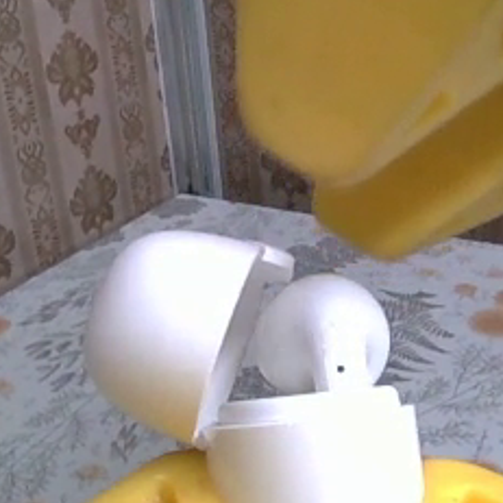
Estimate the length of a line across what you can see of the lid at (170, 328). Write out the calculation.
True size ≈ 1.9 cm
Endpoints: (127, 412), (219, 236)
Size in pixels = √((219 − 127)² + (412 − 236)²) = 199 px
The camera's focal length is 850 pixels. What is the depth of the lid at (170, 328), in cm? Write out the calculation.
Depth = focal length × true size / size in pixels = 850 × 1.9 / 199 = 8.1 cm
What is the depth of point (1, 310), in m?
0.703
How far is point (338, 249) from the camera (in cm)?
77.4
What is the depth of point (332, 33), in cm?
7.8
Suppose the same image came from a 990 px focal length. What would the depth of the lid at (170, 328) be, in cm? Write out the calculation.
Depth = focal length × true size / size in pixels = 990 × 1.9 / 199 = 9.5 cm
